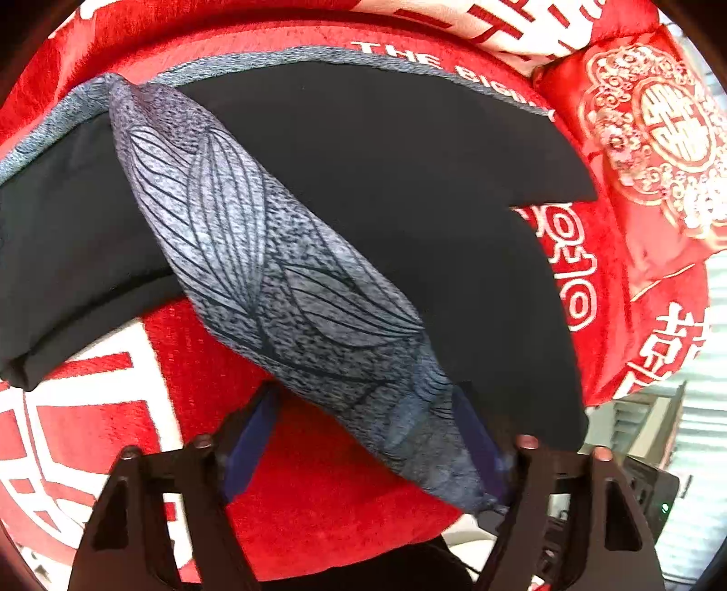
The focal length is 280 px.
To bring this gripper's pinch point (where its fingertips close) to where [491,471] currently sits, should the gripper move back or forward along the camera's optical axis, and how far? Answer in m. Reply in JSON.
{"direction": "back", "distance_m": 0.060}

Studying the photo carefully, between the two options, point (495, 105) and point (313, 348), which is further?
point (495, 105)

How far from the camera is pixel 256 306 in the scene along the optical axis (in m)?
0.11

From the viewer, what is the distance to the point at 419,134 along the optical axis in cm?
15.0

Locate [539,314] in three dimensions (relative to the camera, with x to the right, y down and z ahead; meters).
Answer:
(0.109, 0.004, 0.153)

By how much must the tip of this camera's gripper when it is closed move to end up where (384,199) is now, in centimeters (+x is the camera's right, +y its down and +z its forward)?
(1.0, -8.9, 0.3)

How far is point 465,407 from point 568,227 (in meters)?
0.19

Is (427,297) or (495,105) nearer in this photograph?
(427,297)

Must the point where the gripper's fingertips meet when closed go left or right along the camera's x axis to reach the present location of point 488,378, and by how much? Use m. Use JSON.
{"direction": "right", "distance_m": 0.066}

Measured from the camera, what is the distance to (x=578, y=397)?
0.524ft

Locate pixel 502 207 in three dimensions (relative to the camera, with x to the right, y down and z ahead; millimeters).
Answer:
(88, -64, 158)

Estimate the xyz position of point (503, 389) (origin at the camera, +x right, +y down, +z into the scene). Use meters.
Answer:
(0.078, 0.046, 0.141)

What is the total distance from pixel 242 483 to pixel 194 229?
0.10m

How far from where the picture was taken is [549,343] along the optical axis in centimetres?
15.3

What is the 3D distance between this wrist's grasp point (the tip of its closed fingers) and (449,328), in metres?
0.05

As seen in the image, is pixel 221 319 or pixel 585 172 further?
pixel 585 172

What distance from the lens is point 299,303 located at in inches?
4.41

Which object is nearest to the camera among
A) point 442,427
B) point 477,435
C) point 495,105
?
point 477,435

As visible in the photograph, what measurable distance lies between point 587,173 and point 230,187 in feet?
1.17

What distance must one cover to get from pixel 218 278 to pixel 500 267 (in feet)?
0.48

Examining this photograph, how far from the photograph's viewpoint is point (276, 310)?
11.1 centimetres

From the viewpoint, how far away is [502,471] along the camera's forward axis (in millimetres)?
65

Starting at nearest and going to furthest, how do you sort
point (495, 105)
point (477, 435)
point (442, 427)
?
point (477, 435), point (442, 427), point (495, 105)

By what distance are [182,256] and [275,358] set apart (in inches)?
2.35

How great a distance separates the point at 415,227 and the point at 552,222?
13.1 centimetres

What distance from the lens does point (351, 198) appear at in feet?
0.42

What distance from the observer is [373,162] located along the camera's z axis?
0.446 ft
